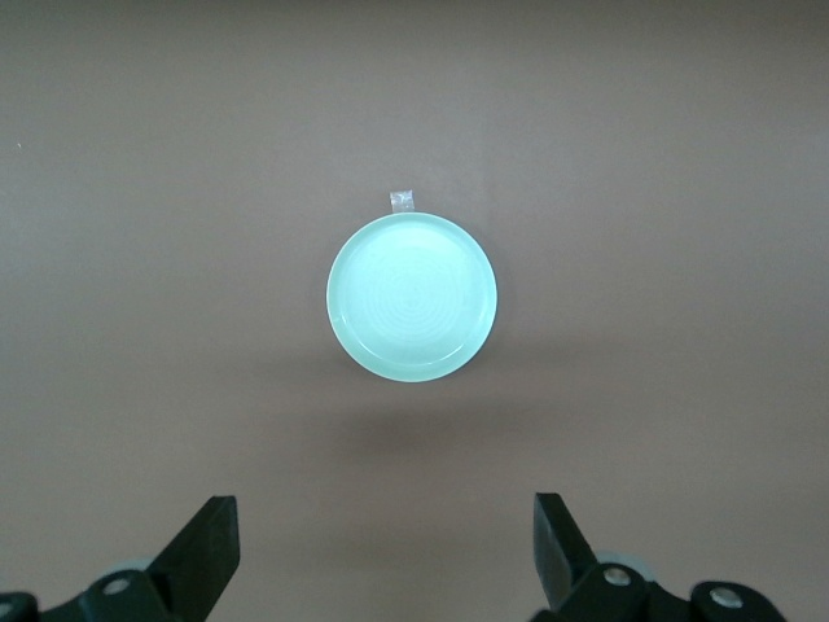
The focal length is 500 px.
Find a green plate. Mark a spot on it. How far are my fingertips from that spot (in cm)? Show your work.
Where the fingertips would meet: at (387, 506), depth ~ 16.4 cm
Green plate: at (412, 294), depth ~ 55.9 cm
Forward = object depth - fingertip depth = 55.9 - 16.4 = 39.5 cm
Right of the fingertips ~ 0.4 cm
Down from the fingertips ~ -8.7 cm
Distance = sqrt(forward**2 + right**2 + down**2) = sqrt(39.5**2 + 0.4**2 + (-8.7)**2) = 40.4 cm
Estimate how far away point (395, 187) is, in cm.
54.6
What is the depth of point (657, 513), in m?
0.59
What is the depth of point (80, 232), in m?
0.56
